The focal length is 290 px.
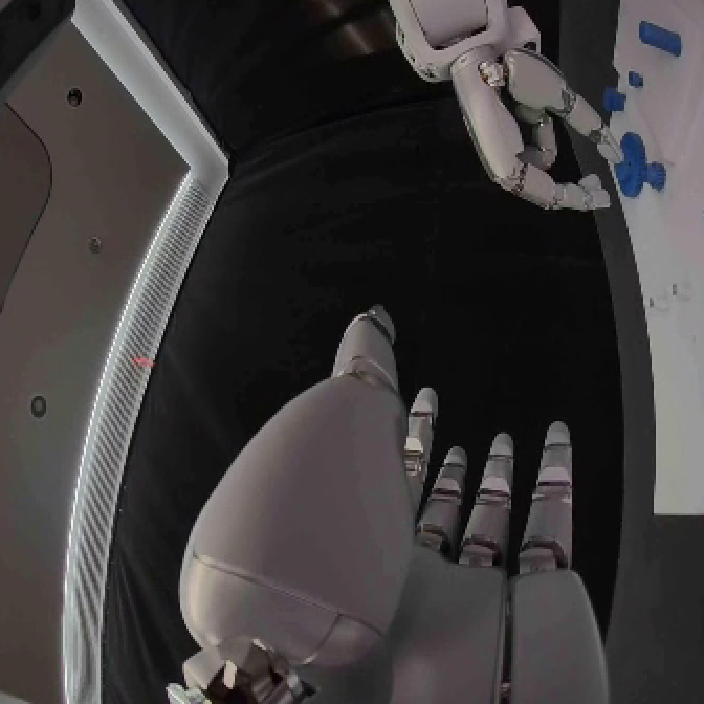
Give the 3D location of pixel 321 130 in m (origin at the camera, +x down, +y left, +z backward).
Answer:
(-0.812, 0.138, -1.175)

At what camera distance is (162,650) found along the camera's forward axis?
1.853ft

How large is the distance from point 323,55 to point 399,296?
0.941 metres

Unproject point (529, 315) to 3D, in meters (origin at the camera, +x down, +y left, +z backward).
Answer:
(-0.063, -0.358, -0.517)

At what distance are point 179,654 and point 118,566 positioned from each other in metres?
0.470

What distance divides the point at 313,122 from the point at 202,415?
3.750ft

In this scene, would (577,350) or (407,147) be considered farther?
(407,147)

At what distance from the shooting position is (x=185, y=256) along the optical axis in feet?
4.005

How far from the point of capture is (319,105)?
1.135m

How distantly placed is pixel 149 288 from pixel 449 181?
4.013ft

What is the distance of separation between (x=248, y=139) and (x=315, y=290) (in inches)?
43.91

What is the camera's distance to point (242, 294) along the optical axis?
93.5 cm

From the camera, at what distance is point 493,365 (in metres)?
0.513

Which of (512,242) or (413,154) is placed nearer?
(512,242)

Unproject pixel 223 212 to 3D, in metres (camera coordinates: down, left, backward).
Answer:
(-0.552, 0.628, -1.273)

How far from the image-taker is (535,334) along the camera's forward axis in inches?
19.58

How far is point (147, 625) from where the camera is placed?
617 mm

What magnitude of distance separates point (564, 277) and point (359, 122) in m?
0.947

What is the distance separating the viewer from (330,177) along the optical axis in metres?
0.987

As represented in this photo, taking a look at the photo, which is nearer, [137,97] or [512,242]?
[512,242]

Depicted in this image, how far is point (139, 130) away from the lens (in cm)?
99.5
